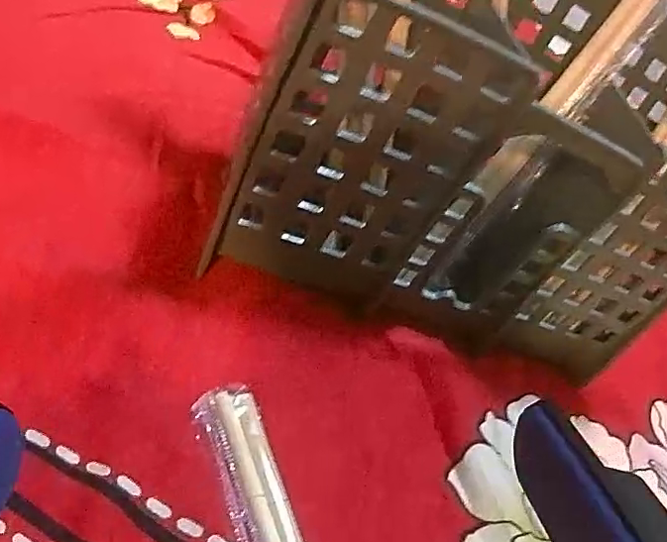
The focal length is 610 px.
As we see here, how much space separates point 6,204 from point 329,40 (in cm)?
11.0

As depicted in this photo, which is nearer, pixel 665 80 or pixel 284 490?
pixel 284 490

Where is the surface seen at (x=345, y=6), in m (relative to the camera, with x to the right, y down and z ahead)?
(0.004, -0.063, 0.137)

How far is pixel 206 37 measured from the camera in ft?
0.918

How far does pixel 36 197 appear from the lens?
0.176 meters

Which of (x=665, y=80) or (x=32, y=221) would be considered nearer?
(x=32, y=221)

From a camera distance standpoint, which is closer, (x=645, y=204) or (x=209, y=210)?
(x=645, y=204)

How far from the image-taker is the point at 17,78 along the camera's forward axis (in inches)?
8.13

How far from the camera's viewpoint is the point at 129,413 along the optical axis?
14.9cm

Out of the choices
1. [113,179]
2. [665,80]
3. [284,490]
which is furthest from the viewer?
[665,80]

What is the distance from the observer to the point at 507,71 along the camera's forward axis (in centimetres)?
14.7

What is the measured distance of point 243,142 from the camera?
0.556 ft

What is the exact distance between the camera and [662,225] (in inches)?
7.25

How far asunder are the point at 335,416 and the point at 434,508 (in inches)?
1.61

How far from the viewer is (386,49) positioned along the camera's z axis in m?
0.143

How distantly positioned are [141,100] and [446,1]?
0.124 m

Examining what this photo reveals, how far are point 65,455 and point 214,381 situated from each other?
0.047 metres

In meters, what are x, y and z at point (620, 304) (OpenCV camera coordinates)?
(0.109, 0.013, 0.213)

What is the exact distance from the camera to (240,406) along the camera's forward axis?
0.161 metres

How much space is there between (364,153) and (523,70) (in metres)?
0.049

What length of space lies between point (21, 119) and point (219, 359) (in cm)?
11.3

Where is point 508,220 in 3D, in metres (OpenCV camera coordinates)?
(0.055, -0.015, 0.187)

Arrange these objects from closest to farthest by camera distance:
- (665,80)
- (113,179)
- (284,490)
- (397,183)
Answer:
(284,490) → (397,183) → (113,179) → (665,80)
